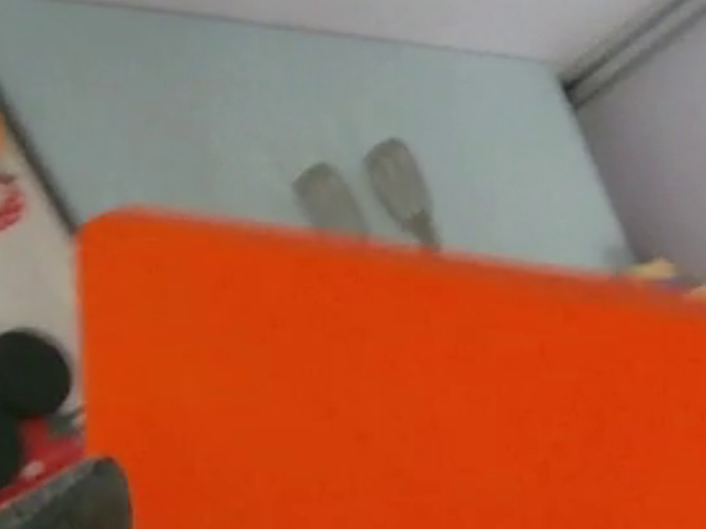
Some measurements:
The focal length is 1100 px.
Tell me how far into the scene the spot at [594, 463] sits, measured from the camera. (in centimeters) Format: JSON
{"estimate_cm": 34.1}

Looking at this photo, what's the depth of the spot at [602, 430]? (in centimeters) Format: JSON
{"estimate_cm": 33.7}

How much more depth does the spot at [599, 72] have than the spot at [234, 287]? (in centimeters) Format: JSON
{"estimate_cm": 63.8}

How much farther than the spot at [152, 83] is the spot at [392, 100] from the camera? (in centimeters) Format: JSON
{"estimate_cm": 13.4}

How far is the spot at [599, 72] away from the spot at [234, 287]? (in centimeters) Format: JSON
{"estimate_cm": 71.6}

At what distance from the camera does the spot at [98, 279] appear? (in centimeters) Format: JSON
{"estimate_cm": 39.4}

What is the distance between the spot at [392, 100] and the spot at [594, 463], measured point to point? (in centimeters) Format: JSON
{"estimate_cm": 53.5}

